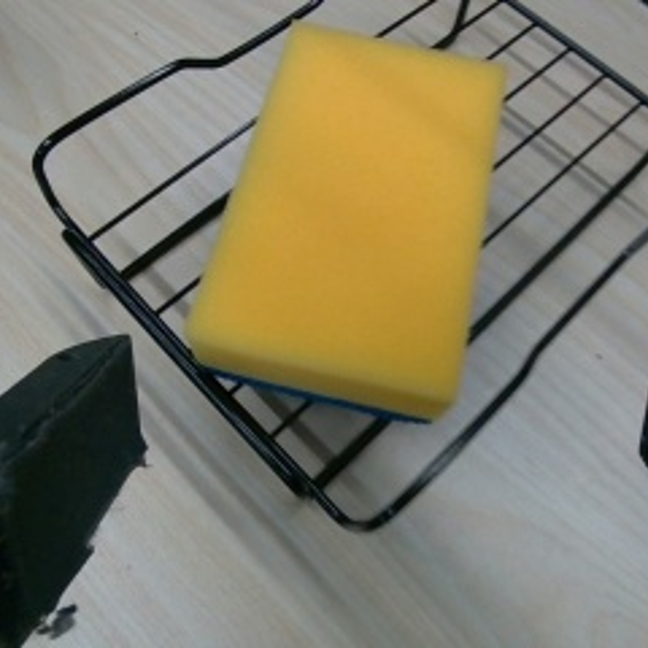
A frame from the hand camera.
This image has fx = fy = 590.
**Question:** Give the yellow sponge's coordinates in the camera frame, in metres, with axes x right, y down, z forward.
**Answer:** 0.000, -0.008, 0.149

